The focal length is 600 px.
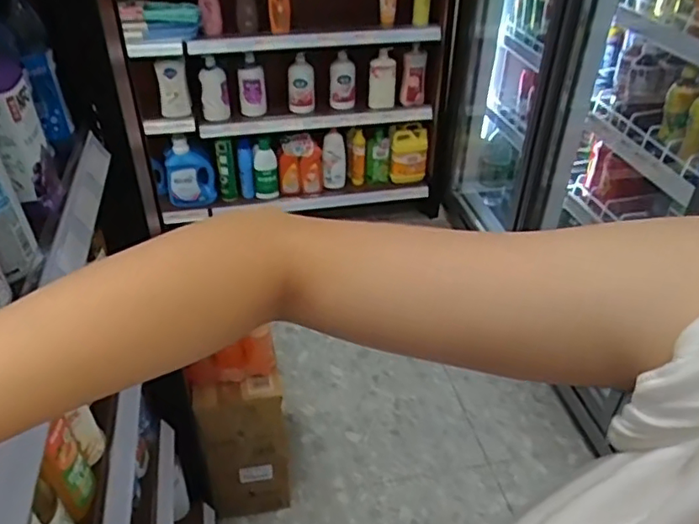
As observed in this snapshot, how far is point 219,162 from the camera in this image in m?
2.569

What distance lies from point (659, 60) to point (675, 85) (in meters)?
0.074

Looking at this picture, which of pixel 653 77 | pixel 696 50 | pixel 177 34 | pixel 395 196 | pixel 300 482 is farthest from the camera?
pixel 395 196

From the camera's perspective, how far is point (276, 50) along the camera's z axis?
7.679 ft

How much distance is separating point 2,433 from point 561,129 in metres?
2.080

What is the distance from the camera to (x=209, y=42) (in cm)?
230.2

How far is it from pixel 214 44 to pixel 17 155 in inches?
72.84

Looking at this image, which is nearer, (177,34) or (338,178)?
(177,34)

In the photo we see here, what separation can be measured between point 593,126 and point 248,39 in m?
1.361

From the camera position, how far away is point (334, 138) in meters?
2.570

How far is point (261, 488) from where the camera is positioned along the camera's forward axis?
150.7 cm

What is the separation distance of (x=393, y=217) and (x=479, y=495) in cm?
147.3

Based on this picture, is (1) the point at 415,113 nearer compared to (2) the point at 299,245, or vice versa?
(2) the point at 299,245

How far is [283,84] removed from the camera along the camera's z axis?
8.223 feet

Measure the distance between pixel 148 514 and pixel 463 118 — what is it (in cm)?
194.3

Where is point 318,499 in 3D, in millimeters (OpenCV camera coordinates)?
(-84, 643, 1596)

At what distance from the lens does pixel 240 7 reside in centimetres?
226.2

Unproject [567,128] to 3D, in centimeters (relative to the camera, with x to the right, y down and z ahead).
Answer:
(73.5, -45.0, 204.4)

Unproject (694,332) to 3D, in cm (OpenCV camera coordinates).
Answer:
(11.0, 2.3, 19.1)

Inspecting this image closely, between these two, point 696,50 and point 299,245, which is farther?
point 696,50

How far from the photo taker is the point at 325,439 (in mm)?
1754

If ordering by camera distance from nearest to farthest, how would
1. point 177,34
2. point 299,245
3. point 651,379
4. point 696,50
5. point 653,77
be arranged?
point 651,379, point 299,245, point 696,50, point 653,77, point 177,34

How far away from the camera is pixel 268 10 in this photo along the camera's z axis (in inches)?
88.76
